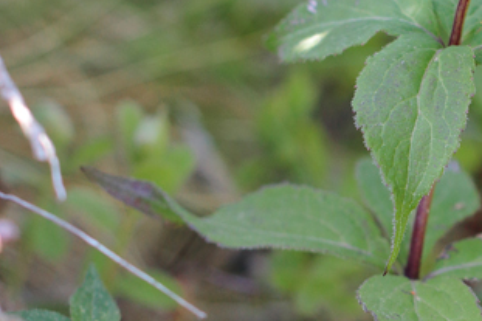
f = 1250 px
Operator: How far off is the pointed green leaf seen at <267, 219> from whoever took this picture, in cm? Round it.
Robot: 43 cm
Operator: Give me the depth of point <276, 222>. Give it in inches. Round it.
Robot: 17 in
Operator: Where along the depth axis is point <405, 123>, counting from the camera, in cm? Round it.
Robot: 39 cm
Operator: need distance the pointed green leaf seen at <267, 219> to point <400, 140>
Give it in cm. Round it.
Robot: 7 cm
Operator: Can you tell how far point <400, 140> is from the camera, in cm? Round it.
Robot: 38 cm
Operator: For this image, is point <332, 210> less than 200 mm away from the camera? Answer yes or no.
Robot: no
